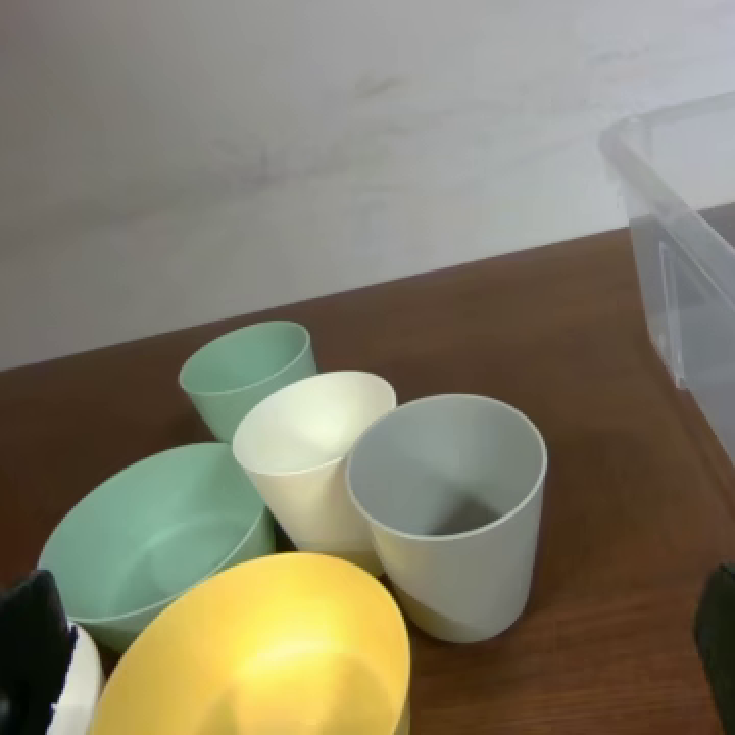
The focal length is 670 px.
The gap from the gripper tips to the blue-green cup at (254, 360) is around 12.9 inches.
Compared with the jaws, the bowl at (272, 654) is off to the left.
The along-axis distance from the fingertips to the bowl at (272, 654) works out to 5.3 inches.
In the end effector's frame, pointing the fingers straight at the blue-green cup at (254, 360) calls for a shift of 3.3 inches left and 4.1 inches down.
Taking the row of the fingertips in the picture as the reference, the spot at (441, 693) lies below it.
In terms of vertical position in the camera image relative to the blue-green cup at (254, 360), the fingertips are further down.
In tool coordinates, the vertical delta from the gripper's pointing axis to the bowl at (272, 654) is 6.6 inches down.
